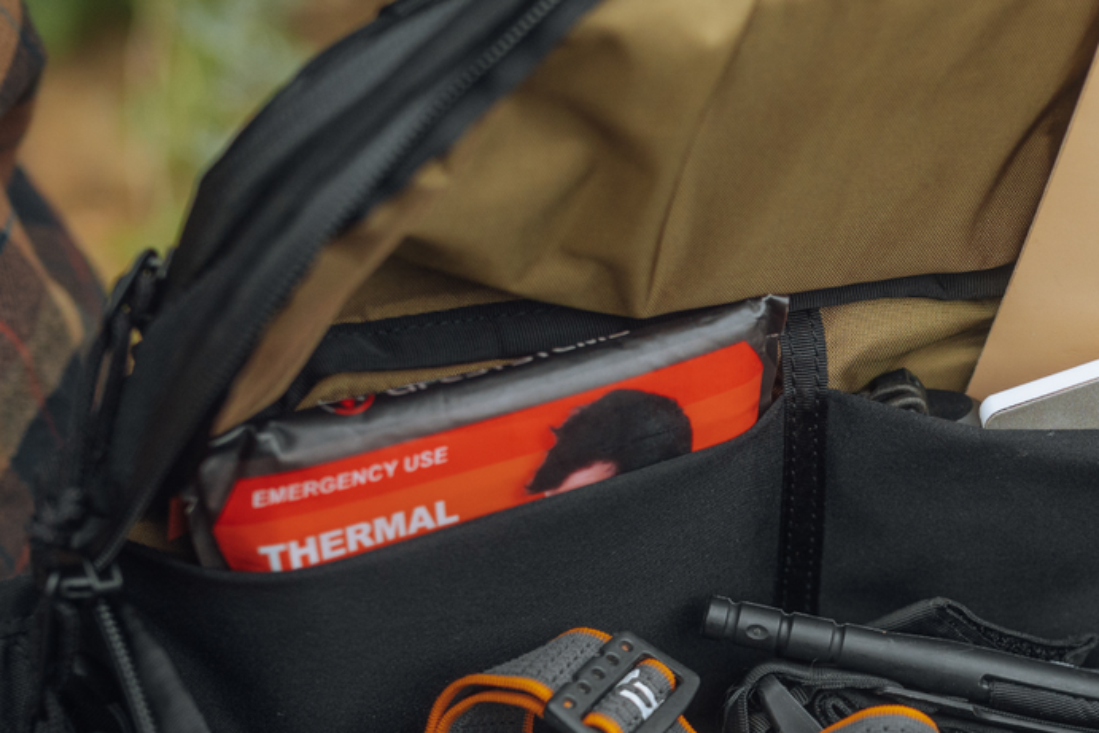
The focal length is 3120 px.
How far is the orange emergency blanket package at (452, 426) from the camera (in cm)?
58.3
